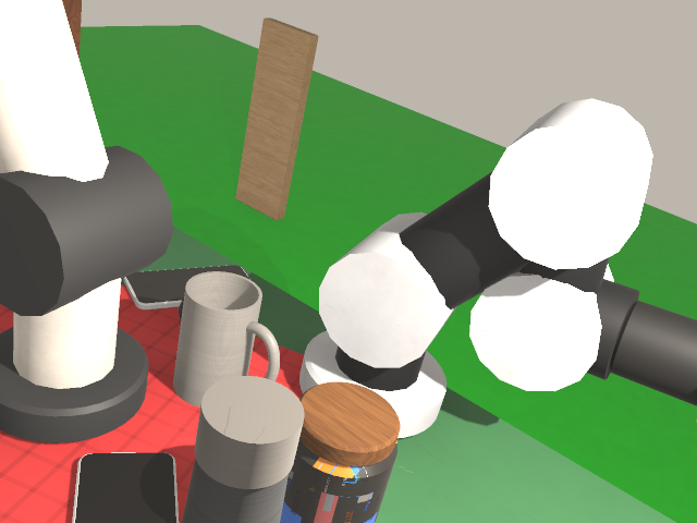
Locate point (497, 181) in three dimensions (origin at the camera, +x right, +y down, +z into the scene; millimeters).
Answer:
(110, -59, 544)

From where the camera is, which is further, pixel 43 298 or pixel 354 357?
pixel 354 357

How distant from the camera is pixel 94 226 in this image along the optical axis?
20.52 inches

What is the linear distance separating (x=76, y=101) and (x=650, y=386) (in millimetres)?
504

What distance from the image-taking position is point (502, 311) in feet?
2.033

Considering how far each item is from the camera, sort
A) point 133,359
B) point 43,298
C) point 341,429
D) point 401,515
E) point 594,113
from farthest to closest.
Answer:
point 133,359, point 401,515, point 594,113, point 43,298, point 341,429

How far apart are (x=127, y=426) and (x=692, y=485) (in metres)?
2.115

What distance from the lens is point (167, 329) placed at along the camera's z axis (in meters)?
0.752

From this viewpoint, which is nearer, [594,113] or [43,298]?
[43,298]

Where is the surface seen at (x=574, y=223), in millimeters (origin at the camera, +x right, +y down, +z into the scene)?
(163, -27, 531)

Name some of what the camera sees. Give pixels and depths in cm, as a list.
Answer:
- mug (219, 333): 62.3 cm
- jar (341, 455): 44.3 cm

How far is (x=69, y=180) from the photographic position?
52.3 cm

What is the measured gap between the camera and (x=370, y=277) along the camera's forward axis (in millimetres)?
616

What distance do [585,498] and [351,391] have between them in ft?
0.994

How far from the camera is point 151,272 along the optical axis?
827 millimetres

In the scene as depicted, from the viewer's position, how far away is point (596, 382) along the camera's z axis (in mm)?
2649

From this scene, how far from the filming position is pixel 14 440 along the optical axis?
57.8 centimetres

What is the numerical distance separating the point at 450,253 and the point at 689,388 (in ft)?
0.715
